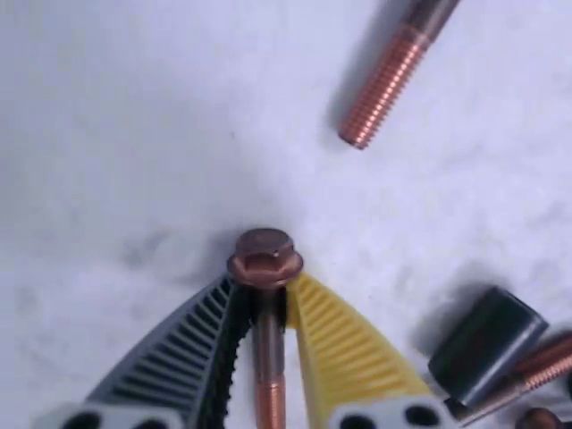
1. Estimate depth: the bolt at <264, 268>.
Estimated at 10.8 centimeters.
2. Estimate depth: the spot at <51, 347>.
Estimated at 12.4 centimeters.
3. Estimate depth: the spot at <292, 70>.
Estimated at 10.1 centimeters.
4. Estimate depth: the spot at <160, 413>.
Estimated at 7.3 centimeters.
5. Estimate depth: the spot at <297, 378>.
Estimated at 13.1 centimeters.
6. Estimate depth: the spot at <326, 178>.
Estimated at 11.0 centimeters.
